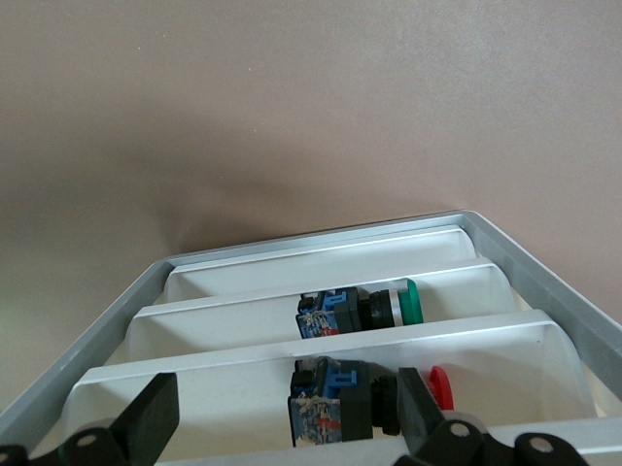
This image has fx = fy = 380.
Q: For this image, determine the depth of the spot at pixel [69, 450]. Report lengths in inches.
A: 3.9 in.
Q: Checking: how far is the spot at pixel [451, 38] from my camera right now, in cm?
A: 27.0 cm.
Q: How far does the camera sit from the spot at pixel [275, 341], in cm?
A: 25.8 cm.
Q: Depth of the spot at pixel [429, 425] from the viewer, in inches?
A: 4.5 in.
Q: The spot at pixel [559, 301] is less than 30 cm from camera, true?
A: Yes.
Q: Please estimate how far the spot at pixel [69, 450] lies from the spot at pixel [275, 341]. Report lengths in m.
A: 0.163 m.
